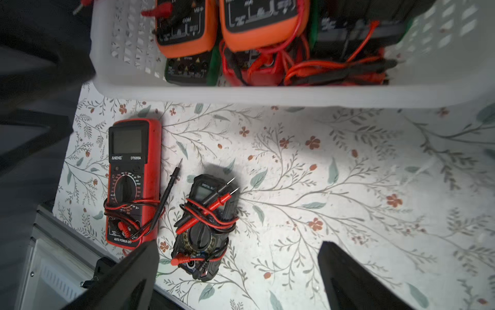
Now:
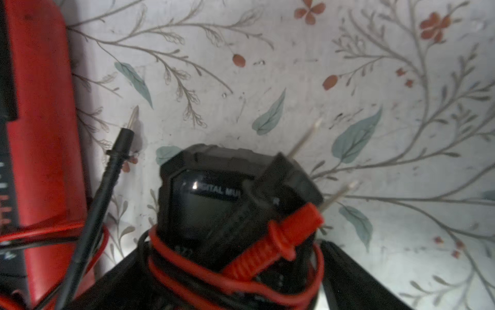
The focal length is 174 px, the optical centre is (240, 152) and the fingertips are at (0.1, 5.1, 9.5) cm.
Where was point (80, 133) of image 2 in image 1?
[160, 166]
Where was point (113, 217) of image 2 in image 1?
[167, 202]
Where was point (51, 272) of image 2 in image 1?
[147, 216]
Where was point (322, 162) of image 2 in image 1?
[246, 187]
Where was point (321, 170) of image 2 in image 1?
[246, 190]
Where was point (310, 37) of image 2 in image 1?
[244, 141]
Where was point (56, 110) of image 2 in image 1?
[155, 159]
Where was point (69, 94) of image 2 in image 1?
[159, 152]
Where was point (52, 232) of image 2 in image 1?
[150, 201]
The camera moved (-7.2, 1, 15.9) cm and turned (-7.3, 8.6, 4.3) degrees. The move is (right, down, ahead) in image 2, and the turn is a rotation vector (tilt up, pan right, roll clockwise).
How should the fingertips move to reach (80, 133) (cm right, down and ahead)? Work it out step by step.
Same point in image 1: (160, 166)
Lens distortion: small
Corrected for the turn = (160, 166) rotated by (7.3, -8.6, -4.3) degrees = (127, 152)
Shift in x = 127 - 80 = 47 px
Pixels from centre = 127 - 240 = -113 px
Depth = (focal length × move right - pixels from centre × move ahead) / shift = (174 × (-7.2) - (-113) × 15.9) / 47 = (-1252.8 - (-1796.7)) / 47 = 543.9 / 47 = 11.6 cm
Right of the camera = (x - centre x) × depth / focal length = (80 - 240) × 11.6 / 174 = -10.7 cm
Down from the camera = (y - centre y) × depth / focal length = (133 - 152) × 11.6 / 174 = -1.3 cm
Offset = (right, down, depth) - fingertips = (-10.7, -1.3, 11.6) - (0.1, 5.1, 9.5) = (-10.8, -6.4, 2.1) cm
Between the fingers? no
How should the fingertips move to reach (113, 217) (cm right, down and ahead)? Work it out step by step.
Same point in image 1: (167, 202)
Lens distortion: small, but non-square pixels can throw off triangulation
Estimated depth ≈ 11.9 cm
Right of the camera ≈ -8.7 cm
Down from the camera ≈ 4.2 cm
Offset = (right, down, depth) - fingertips = (-8.7, 4.2, 11.9) - (0.1, 5.1, 9.5) = (-8.8, -0.9, 2.4) cm
Between the fingers? no
